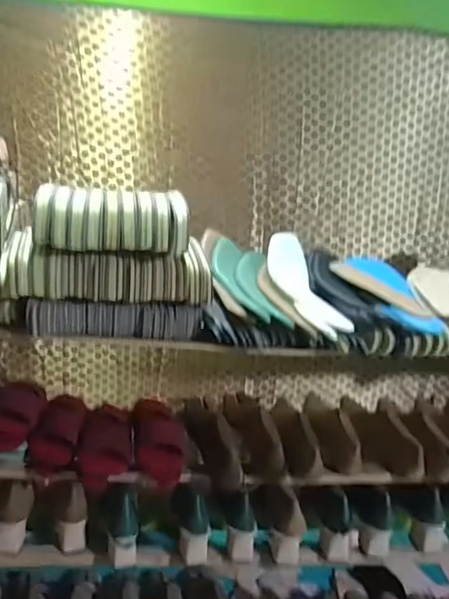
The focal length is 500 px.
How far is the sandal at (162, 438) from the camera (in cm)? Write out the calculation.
Endpoints: (156, 400), (162, 489)
True size: about 16.8 cm
Size in the image = sqrt((162 - 156)^2 + (489 - 400)^2) = 89 px
Distance = focal length * true size / size in the image = 500 * 16.8 / 89 = 94.4 cm
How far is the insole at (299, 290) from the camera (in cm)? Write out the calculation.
Endpoints: (271, 236), (336, 337)
True size: about 20.3 cm
Size in the image = sqrt((336 - 271)^2 + (337 - 236)^2) = 120 px
Distance = focal length * true size / size in the image = 500 * 20.3 / 120 = 84.6 cm
